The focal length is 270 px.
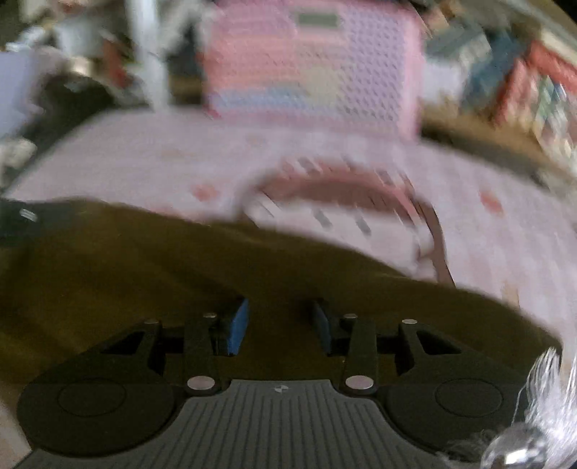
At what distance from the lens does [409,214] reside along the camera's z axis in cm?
23.9

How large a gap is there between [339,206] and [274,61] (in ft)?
0.811

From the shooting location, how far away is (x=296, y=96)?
339 millimetres

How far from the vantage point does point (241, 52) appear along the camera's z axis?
327 mm

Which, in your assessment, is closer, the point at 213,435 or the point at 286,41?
the point at 213,435

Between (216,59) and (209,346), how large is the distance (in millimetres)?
414

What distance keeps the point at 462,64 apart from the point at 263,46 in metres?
0.316

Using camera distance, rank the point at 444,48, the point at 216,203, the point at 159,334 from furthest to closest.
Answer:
the point at 444,48
the point at 216,203
the point at 159,334

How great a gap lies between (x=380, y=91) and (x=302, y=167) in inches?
6.81

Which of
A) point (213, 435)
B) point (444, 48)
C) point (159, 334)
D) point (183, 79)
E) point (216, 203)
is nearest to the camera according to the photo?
point (213, 435)

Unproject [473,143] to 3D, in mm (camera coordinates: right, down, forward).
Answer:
(307, -155, 327)

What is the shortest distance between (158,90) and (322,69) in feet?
1.015

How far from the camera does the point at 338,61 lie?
0.309 metres

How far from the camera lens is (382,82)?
30.9 centimetres

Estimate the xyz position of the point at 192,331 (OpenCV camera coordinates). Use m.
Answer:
(-0.028, 0.029, 0.080)

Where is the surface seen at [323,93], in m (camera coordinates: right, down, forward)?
(0.059, -0.205, 0.331)

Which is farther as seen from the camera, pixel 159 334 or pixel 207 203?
pixel 207 203

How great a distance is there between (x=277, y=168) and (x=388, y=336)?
23.8cm

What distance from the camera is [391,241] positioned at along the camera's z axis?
0.216 m

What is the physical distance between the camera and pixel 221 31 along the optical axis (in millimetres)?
316

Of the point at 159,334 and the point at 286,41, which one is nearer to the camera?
the point at 159,334

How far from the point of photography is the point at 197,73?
0.448 m

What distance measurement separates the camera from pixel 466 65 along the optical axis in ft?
0.933
